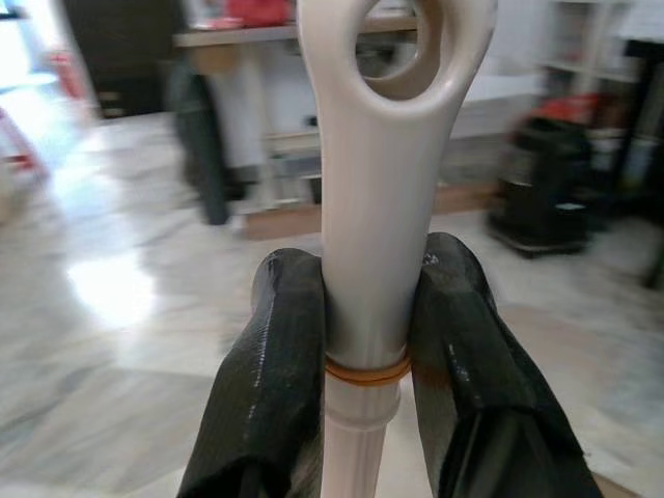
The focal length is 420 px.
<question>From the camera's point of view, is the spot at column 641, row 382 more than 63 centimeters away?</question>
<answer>Yes.</answer>
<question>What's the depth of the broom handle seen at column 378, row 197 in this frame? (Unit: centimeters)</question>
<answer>~7.0 centimeters.</answer>
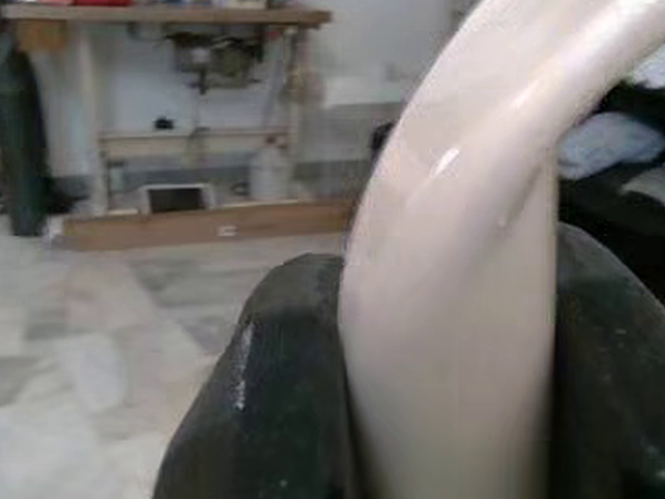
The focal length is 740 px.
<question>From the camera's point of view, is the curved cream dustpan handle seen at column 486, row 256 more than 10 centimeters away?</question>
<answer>No.</answer>
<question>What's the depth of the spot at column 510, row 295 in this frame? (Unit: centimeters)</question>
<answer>~6.1 centimeters.</answer>
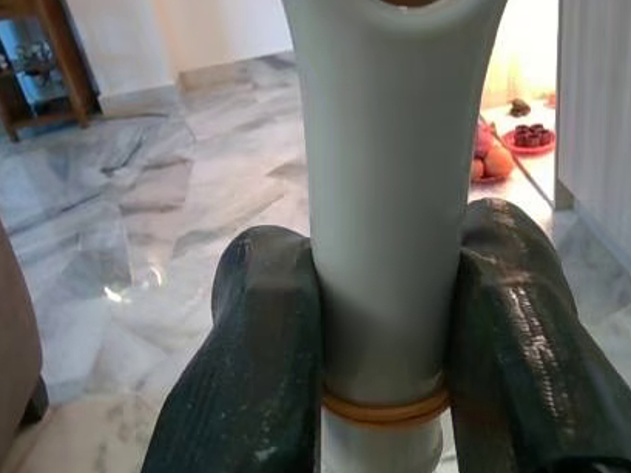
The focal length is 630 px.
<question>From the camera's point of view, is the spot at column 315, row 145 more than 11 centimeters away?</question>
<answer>No.</answer>
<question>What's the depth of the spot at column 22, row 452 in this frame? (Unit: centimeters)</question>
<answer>~115.4 centimeters.</answer>
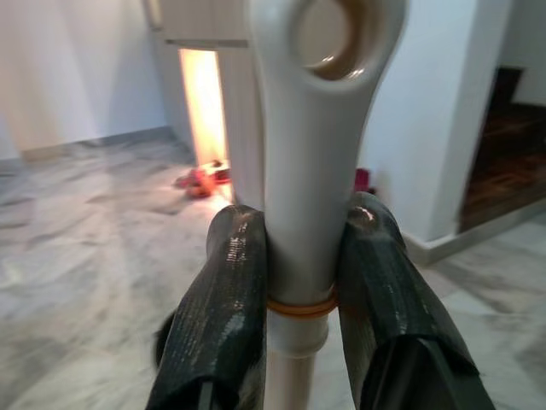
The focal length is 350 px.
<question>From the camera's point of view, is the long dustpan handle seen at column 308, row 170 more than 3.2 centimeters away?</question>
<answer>Yes.</answer>
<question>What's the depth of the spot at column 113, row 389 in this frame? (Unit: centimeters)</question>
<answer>~91.4 centimeters.</answer>
